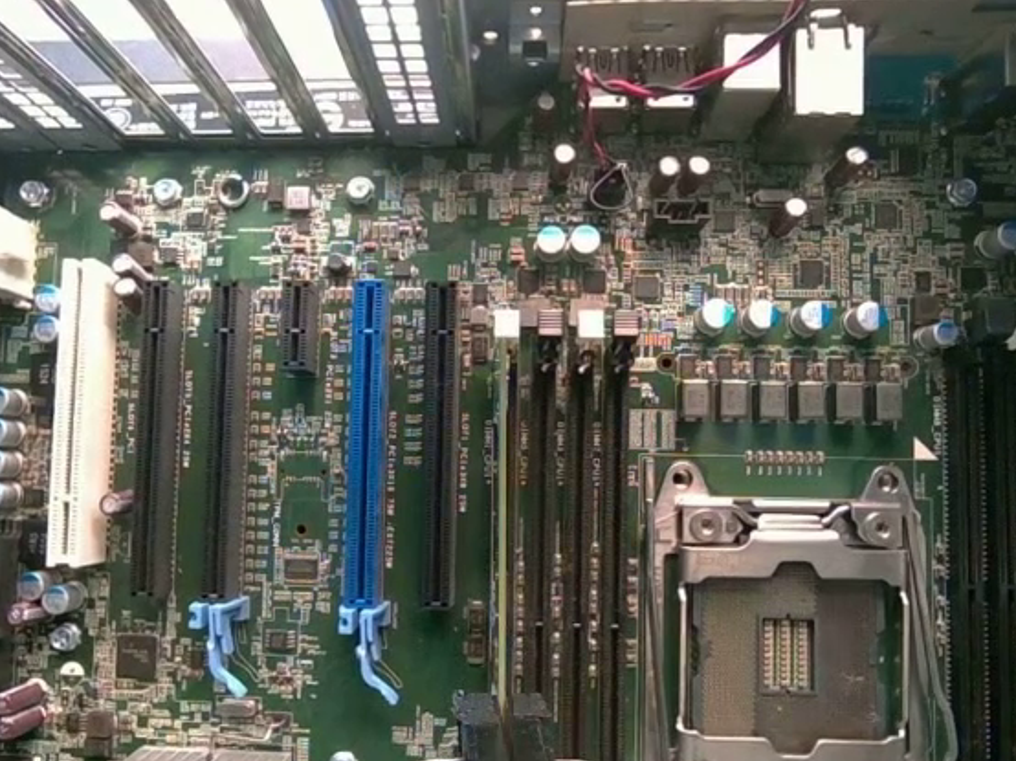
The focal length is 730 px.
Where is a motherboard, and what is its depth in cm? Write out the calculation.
Position in the image: (512, 420)
Edge pixels: (18, 495), (944, 493)
Apparent span = sqrt((944 - 18)^2 + (495 - 493)^2) = 926 px
True span ≈ 26.4 cm
Distance = focal length * true span / apparent span = 730 * 26.4 / 926 = 20.8 cm
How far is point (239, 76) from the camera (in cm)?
18.1
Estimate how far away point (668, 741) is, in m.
0.19
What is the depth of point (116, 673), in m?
0.21
